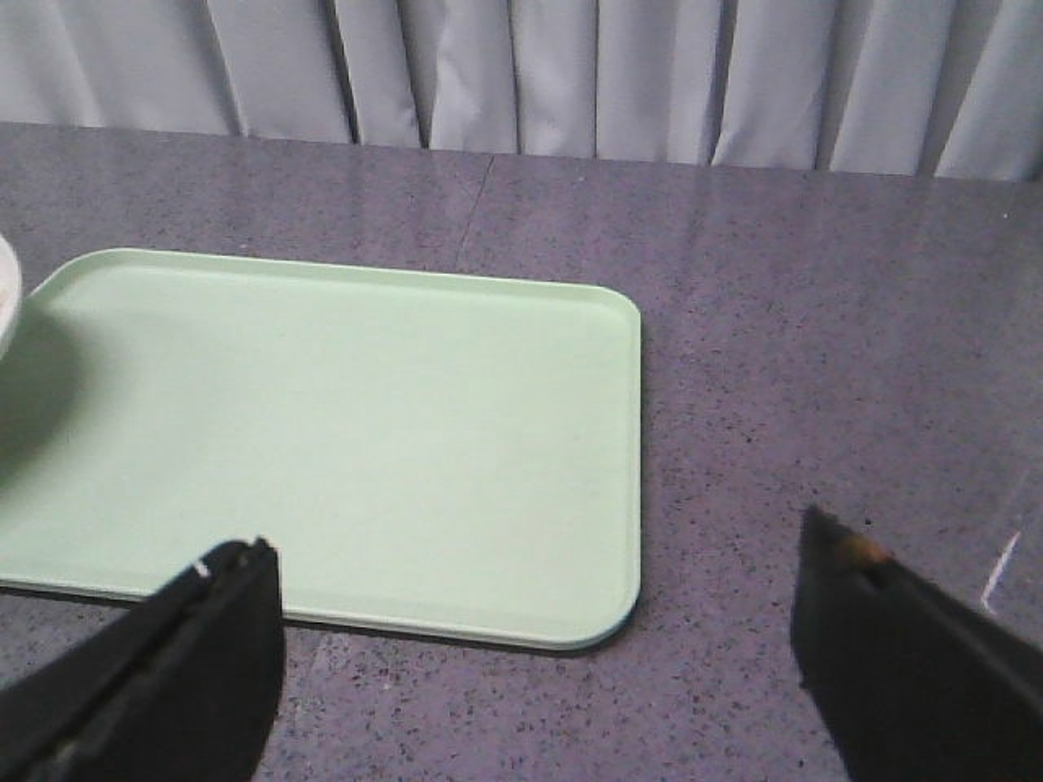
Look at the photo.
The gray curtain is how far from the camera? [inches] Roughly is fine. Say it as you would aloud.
Twenty-six inches
